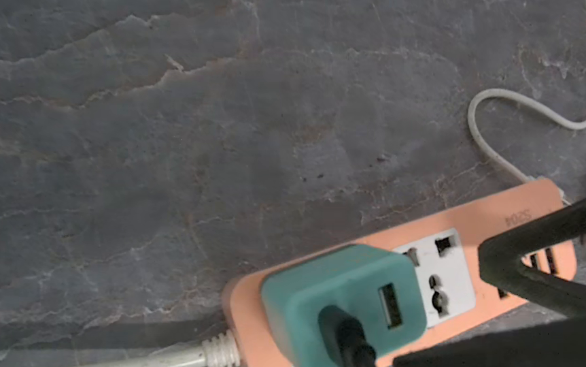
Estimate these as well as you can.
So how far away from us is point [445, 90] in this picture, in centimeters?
22.7 cm.

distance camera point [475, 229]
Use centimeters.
18.3 cm.

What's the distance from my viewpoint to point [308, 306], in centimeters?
13.4 cm.

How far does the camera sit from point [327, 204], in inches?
8.0 in.

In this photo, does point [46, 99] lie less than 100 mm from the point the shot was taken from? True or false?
False.

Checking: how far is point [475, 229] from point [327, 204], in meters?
0.065 m.

